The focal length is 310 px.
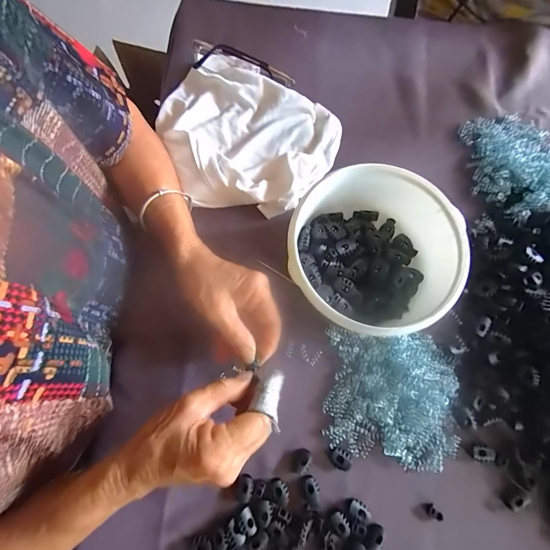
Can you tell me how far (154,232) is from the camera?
0.316 meters

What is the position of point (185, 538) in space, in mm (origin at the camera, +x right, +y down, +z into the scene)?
(-84, 247, 287)

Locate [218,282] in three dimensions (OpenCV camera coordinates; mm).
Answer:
(-50, 6, 274)

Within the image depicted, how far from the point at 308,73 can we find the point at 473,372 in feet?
1.438

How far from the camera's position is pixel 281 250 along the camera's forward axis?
353mm

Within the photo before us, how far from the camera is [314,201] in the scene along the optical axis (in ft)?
1.024

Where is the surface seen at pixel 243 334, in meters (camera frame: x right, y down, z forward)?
(-0.028, 0.053, 0.274)

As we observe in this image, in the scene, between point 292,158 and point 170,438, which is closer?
point 170,438

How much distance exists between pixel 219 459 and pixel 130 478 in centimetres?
6.7

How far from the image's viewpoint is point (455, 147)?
396mm

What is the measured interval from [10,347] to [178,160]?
0.804 ft

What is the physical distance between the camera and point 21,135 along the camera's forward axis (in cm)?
20.7

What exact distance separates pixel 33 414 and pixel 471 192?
1.575 ft

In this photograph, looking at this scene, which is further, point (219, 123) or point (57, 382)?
point (219, 123)

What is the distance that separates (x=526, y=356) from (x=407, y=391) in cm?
12.6

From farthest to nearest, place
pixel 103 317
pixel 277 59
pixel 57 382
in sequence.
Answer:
pixel 277 59, pixel 103 317, pixel 57 382

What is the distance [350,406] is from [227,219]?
24.4cm

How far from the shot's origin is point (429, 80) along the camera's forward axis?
0.415 metres

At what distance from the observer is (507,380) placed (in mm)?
303

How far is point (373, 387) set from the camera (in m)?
0.312

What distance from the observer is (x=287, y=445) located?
31.0 cm

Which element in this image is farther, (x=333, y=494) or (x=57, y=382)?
(x=333, y=494)

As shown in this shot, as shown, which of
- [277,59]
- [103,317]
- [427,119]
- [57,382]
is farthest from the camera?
[277,59]
